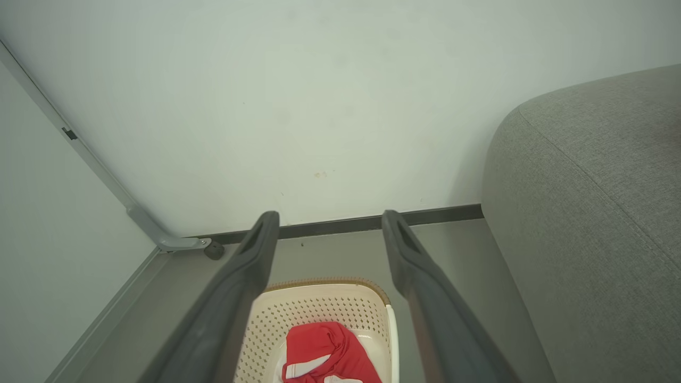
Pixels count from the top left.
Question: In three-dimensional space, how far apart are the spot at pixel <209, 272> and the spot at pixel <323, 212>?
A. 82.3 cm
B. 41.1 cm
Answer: B. 41.1 cm

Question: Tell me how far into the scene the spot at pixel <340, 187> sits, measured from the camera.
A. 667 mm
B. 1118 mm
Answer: A. 667 mm

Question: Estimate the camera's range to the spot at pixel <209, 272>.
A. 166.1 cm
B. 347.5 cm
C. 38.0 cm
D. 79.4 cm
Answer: D. 79.4 cm

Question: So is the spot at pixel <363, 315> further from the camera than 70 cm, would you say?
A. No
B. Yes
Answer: A. No

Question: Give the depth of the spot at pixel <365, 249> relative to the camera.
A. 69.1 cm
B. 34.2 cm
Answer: A. 69.1 cm

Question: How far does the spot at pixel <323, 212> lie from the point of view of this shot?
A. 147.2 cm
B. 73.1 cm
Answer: B. 73.1 cm

